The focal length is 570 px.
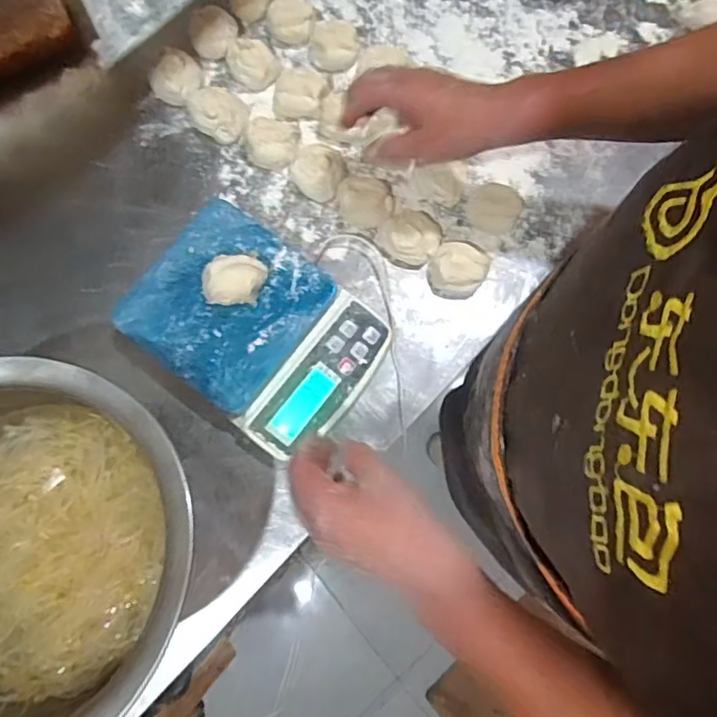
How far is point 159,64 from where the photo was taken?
22.69 inches

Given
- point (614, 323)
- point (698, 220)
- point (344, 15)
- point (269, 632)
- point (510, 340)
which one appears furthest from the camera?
point (269, 632)

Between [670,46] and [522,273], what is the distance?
9.34 inches

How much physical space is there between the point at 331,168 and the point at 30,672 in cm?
48.2

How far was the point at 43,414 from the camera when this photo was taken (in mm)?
488

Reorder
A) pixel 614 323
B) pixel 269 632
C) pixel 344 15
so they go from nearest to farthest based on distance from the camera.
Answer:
pixel 614 323
pixel 344 15
pixel 269 632

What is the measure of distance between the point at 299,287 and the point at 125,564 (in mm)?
260

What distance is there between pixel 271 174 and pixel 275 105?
0.07 metres

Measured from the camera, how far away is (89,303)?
562mm

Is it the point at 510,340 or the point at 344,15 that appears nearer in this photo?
the point at 510,340

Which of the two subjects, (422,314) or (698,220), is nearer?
(698,220)

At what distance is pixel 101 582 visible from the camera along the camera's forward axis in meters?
0.46

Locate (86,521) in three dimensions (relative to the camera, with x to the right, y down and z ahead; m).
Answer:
(-0.211, 0.124, 0.469)

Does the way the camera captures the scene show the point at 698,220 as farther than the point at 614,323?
No

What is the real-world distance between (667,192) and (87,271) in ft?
1.68

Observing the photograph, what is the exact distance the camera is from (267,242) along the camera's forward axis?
0.52 m

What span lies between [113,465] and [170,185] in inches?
11.29

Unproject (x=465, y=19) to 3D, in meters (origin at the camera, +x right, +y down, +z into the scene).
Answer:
(0.121, -0.384, 0.613)

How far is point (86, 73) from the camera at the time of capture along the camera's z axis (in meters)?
0.61

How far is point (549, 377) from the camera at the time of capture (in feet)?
1.11

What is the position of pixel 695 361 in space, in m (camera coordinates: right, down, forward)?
(0.134, 0.000, 0.221)

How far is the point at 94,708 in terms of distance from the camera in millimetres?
378

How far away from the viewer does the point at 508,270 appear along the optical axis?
1.826 ft
